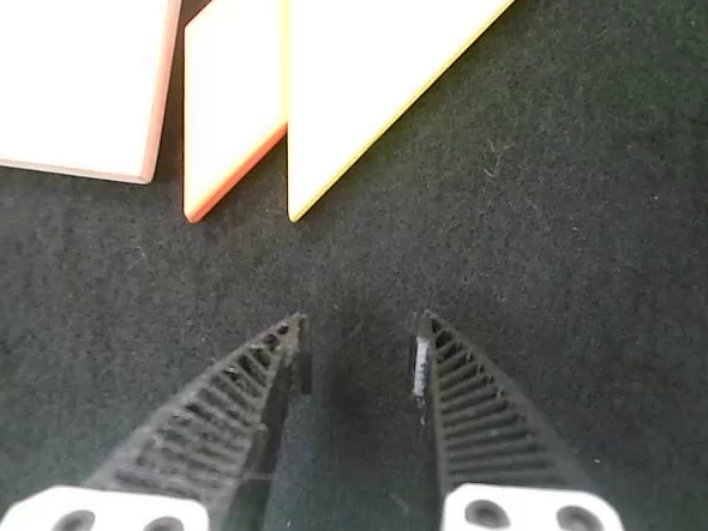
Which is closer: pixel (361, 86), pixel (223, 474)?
pixel (223, 474)
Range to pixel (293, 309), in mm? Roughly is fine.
about 141 mm
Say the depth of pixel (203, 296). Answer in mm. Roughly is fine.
about 141 mm
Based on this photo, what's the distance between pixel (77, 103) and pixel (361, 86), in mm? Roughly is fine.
about 72 mm
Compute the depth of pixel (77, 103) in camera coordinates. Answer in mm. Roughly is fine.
about 136 mm
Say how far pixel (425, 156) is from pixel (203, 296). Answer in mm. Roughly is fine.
about 69 mm
